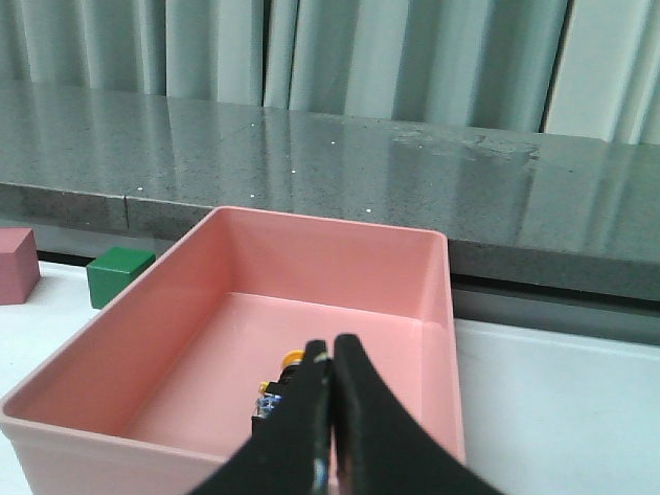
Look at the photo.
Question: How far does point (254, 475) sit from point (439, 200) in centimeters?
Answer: 59.0 centimeters

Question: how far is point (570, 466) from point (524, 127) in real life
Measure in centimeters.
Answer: 86.3 centimeters

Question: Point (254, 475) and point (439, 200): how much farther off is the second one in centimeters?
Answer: 56.5 centimeters

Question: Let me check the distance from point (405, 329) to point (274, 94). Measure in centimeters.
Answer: 76.0 centimeters

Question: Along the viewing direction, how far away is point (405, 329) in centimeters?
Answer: 52.8 centimeters

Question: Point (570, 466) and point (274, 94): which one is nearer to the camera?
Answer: point (570, 466)

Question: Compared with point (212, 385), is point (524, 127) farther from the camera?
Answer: yes

